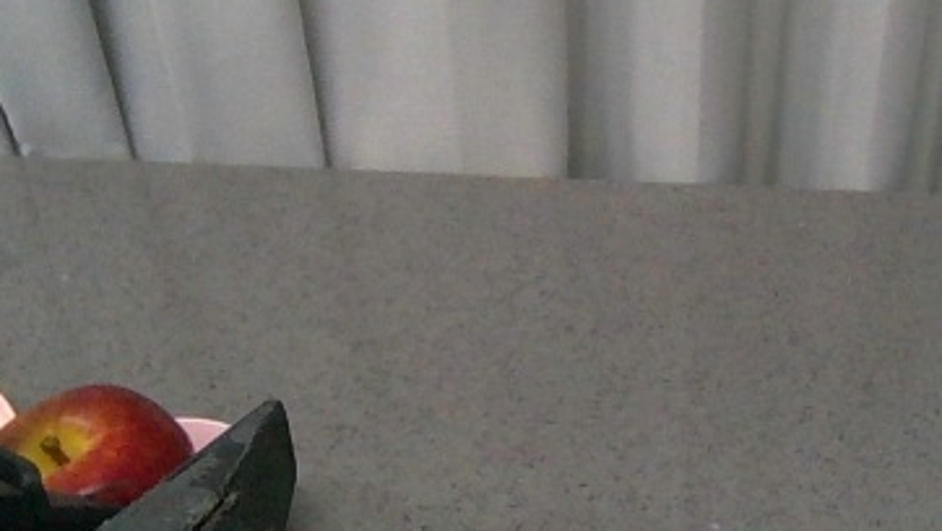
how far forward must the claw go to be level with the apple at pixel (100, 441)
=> The apple at pixel (100, 441): 20.2 cm.
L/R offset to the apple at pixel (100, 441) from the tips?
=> Just about 19.5 cm left.
